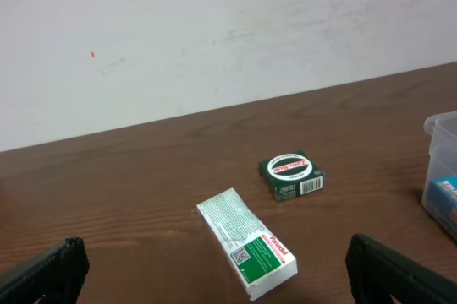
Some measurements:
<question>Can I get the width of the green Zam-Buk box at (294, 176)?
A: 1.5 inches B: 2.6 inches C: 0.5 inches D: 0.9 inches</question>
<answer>B</answer>
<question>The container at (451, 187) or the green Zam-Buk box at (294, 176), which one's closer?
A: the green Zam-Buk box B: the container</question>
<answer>B</answer>
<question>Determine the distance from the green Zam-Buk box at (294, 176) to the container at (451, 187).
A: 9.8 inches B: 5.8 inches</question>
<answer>B</answer>
